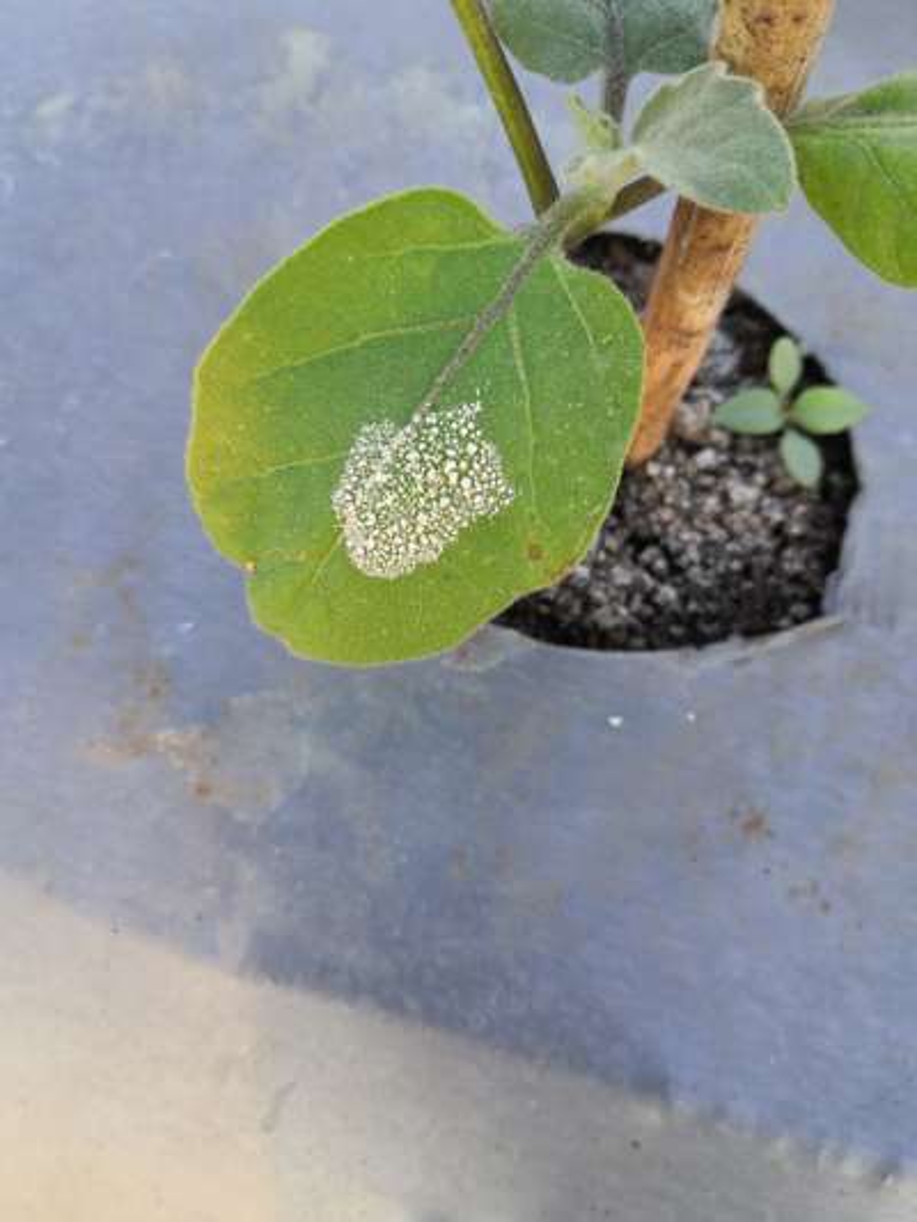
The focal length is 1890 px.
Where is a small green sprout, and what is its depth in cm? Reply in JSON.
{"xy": [792, 413], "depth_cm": 41.0}
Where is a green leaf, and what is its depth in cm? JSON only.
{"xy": [395, 455], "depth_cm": 27.1}
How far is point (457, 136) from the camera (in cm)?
47.0
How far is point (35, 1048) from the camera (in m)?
0.364
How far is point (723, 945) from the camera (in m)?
0.367
